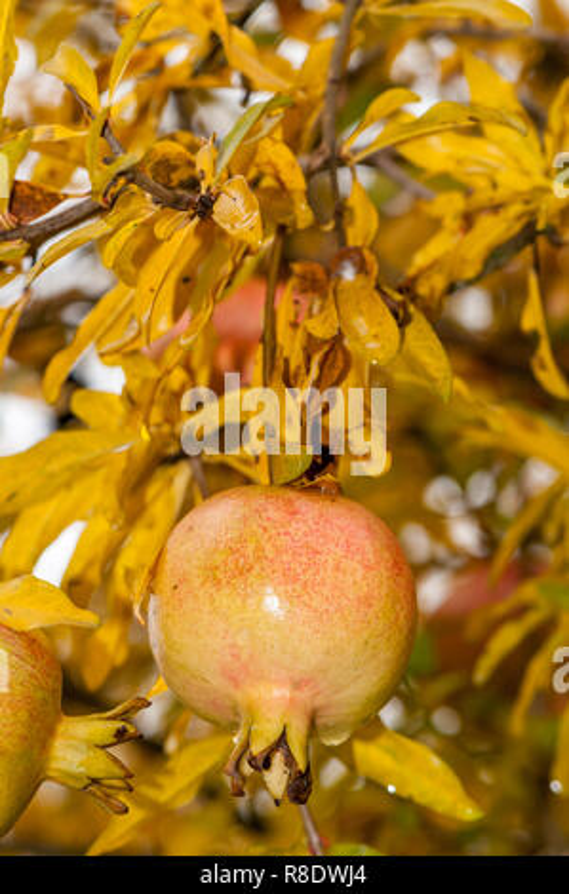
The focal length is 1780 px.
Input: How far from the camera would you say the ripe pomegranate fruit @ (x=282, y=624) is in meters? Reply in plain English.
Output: The camera is separated from the ripe pomegranate fruit @ (x=282, y=624) by 0.550m.
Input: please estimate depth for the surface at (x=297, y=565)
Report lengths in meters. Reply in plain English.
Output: The surface at (x=297, y=565) lies at roughly 0.560m from the camera.
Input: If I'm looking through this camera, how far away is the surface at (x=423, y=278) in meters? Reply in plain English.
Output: From where the picture was taken, the surface at (x=423, y=278) is about 0.680m away.
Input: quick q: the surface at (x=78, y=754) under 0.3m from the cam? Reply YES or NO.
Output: NO
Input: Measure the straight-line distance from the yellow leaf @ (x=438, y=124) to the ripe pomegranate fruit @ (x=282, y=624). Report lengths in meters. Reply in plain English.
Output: Measured in 3D, the distance from the yellow leaf @ (x=438, y=124) to the ripe pomegranate fruit @ (x=282, y=624) is 0.182m.
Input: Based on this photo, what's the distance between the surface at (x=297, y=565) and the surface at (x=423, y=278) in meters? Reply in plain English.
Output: The direct distance between the surface at (x=297, y=565) and the surface at (x=423, y=278) works out to 0.165m.
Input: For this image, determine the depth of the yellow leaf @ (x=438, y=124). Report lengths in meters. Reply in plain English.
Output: The yellow leaf @ (x=438, y=124) lies at roughly 0.606m from the camera.
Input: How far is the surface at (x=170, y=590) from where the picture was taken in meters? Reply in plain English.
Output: The image puts the surface at (x=170, y=590) at a depth of 0.571m.
